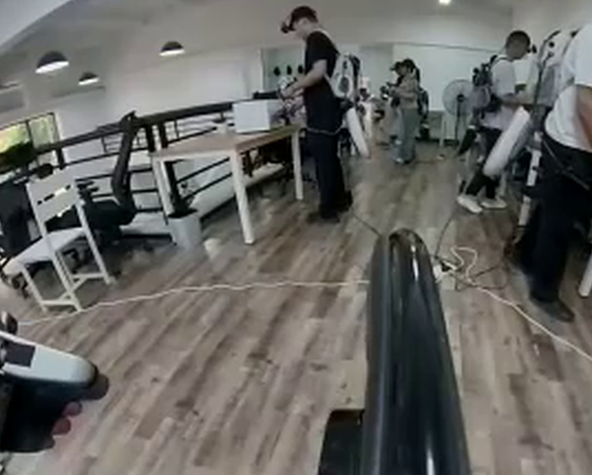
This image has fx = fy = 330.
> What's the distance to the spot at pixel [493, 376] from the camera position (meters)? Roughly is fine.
1.15 meters from the camera.
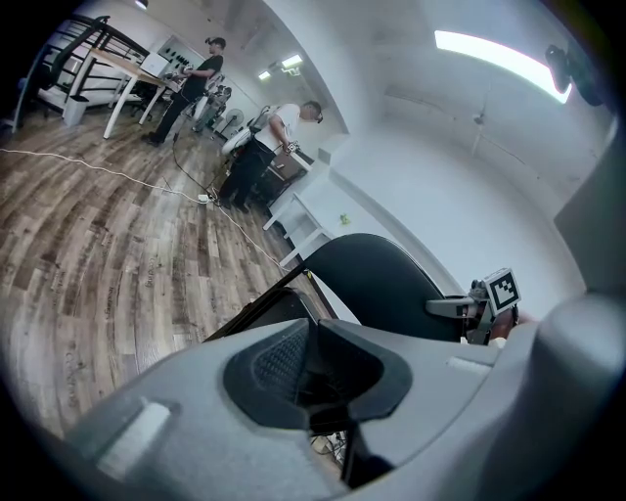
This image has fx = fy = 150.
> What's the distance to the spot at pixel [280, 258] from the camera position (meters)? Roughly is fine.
2.03 meters from the camera.
